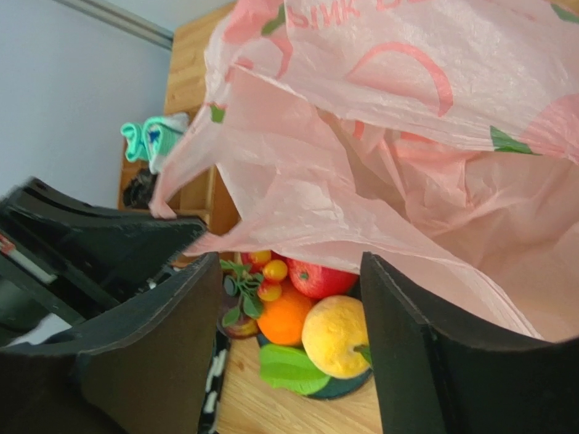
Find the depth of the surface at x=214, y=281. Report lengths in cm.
14.0

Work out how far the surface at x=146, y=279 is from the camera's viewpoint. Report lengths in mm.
286

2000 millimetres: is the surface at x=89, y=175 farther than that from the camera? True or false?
False

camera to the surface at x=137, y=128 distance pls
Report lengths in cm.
67.8

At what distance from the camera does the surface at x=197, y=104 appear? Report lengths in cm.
73.3

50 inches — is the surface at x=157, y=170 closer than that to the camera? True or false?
True

